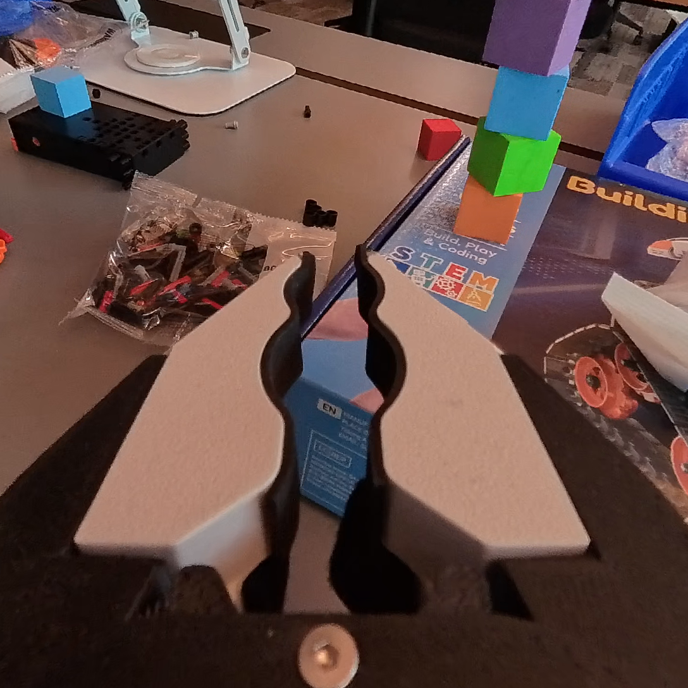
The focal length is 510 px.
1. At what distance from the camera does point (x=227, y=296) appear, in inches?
Approximately 10.6 in.
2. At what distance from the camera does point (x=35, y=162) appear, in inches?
Approximately 13.9 in.
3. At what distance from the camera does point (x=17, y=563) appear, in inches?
Approximately 2.4 in.
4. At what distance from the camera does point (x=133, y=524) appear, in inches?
Approximately 2.6 in.
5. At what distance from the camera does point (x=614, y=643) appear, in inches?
Approximately 2.3 in.
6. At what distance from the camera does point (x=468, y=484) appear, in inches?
Approximately 2.9 in.
